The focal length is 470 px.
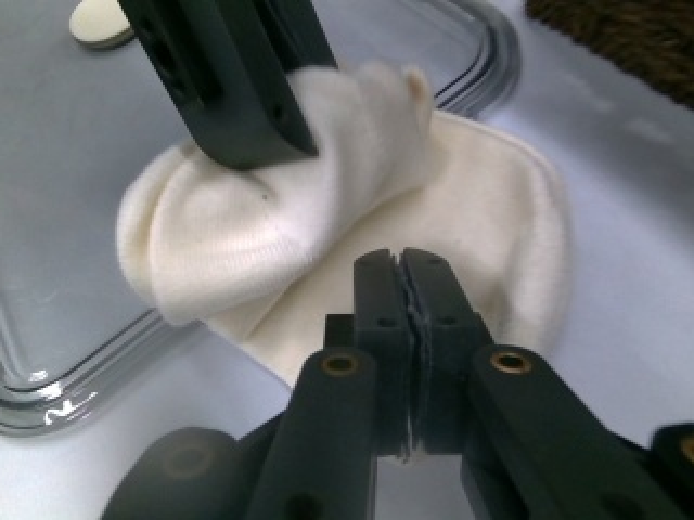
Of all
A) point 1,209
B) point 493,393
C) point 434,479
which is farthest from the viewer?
point 1,209

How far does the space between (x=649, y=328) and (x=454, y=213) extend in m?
0.056

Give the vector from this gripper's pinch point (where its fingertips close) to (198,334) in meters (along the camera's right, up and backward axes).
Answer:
(-0.052, -0.015, -0.020)

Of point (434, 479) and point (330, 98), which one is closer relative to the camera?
point (330, 98)

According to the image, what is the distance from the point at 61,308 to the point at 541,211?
139 mm

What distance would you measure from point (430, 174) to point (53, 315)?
0.122m

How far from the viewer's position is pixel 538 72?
0.148 metres

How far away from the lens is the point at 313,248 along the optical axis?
0.282ft

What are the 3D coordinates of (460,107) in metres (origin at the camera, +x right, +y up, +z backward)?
(0.035, 0.048, -0.146)

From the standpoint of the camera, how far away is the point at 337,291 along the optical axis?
0.099 metres

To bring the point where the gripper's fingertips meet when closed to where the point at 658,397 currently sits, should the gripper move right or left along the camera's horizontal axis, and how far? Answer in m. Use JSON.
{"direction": "right", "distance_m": 0.059}

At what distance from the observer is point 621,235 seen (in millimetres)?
121

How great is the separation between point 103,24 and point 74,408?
15.8cm

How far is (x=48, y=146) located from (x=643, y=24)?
202 mm

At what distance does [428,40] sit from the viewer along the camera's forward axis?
0.163 meters

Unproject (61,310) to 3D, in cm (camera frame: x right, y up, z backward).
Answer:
(-8.8, -1.6, -14.5)

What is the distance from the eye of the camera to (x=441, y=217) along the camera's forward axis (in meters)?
0.102

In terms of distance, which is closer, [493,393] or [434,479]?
[493,393]

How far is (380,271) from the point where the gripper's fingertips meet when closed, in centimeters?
2.9

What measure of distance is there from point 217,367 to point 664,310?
4.46 inches

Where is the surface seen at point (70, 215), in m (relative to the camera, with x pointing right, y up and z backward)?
(-0.094, 0.015, -0.162)

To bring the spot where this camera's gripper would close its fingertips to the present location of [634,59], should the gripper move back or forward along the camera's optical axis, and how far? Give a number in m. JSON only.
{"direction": "forward", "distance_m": 0.023}

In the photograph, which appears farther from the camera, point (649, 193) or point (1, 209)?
point (1, 209)

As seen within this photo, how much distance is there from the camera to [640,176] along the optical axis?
0.127 meters

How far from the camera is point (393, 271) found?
85mm

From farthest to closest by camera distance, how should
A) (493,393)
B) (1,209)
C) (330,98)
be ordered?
(1,209)
(330,98)
(493,393)

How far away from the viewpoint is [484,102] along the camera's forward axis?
0.476 feet
